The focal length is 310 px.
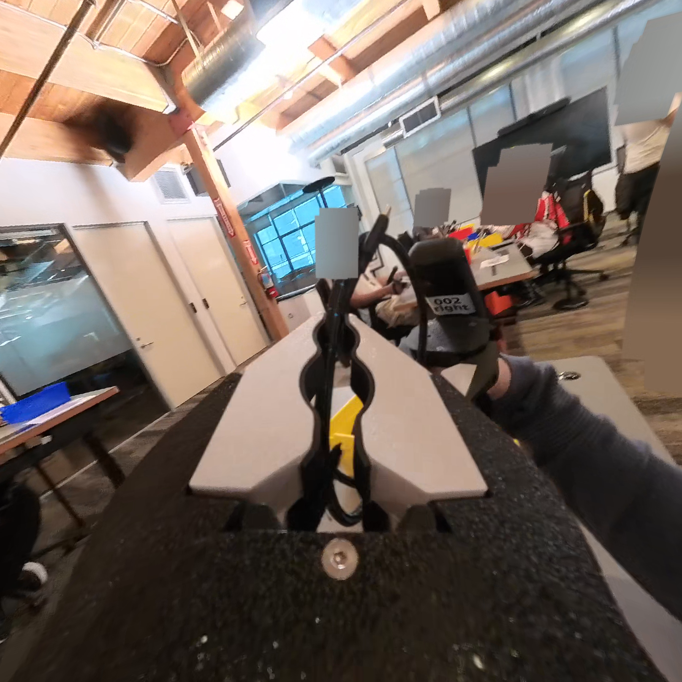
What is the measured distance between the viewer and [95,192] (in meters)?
3.62

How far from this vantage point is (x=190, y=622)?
0.04 m

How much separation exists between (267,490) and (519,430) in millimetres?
296

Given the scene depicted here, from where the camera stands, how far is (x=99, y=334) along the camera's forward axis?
11.257 feet

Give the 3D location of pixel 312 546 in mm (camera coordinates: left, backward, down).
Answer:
(5, -50, 34)

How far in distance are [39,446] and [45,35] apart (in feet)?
10.14

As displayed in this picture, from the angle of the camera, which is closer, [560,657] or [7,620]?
[560,657]

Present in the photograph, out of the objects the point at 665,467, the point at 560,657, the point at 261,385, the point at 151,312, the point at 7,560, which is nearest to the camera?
the point at 560,657

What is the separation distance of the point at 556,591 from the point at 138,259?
4867 millimetres

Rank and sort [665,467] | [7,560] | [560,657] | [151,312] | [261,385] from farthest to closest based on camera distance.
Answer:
[151,312]
[7,560]
[665,467]
[261,385]
[560,657]

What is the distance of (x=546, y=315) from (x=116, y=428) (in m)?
4.55

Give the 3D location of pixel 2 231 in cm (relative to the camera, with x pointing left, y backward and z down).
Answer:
(325.1, -289.7, -104.2)

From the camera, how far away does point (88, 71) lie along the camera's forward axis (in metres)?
2.54

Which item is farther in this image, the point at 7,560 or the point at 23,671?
the point at 7,560

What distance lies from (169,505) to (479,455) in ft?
0.22

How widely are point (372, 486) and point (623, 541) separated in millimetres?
308

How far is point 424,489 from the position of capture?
0.06 meters

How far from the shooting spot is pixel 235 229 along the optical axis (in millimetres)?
3642

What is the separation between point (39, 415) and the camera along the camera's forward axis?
1.47 metres

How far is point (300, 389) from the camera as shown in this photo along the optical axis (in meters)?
0.09

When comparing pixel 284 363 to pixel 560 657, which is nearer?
pixel 560 657

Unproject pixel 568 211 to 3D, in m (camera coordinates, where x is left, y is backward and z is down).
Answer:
(-2.109, -2.902, -1.193)

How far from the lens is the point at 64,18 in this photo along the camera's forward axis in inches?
93.16
